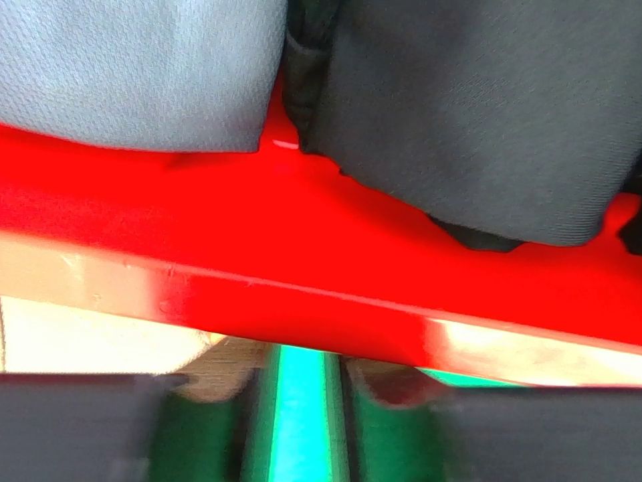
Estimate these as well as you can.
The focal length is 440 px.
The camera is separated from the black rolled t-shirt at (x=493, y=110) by 8.2 cm.
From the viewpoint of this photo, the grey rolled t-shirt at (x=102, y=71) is 9.0 cm away.
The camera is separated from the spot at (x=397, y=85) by 8.9 cm.
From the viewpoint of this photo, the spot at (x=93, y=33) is 8.8 cm away.
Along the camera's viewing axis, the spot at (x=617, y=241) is 11.9 cm out.
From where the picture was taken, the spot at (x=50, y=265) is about 7.3 cm away.
